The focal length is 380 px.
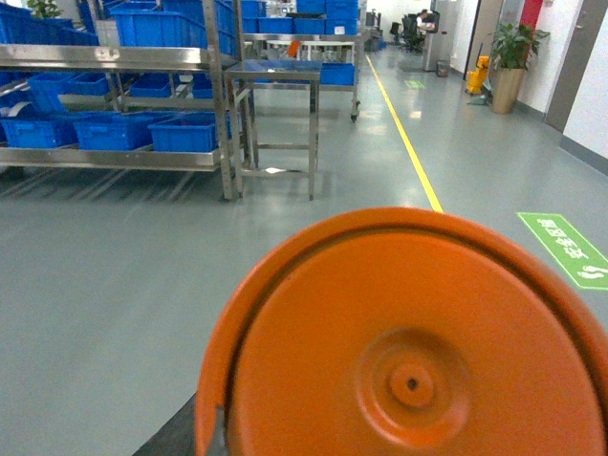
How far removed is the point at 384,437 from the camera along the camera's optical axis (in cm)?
10.1

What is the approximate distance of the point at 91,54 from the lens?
1.988 m

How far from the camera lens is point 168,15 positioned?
6.226 ft

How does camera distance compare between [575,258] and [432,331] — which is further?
[575,258]

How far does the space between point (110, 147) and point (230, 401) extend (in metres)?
2.534

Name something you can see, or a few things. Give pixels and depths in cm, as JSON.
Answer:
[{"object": "orange cap", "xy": [409, 353], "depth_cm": 11.0}]

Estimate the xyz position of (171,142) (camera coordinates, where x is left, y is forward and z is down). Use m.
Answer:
(0.764, 2.241, -0.491)

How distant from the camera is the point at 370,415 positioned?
0.104 metres

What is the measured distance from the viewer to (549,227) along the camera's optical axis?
2271 millimetres

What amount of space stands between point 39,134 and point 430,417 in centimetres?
283.4

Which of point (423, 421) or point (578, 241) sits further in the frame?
point (578, 241)

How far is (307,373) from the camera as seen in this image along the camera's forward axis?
0.108 m

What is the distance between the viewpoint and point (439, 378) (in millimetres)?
106

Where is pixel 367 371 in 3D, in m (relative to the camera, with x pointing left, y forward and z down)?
(-0.018, 0.109, 0.041)

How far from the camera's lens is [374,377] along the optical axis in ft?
0.357

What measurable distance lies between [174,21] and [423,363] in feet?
7.202

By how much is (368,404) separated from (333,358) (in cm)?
1.6
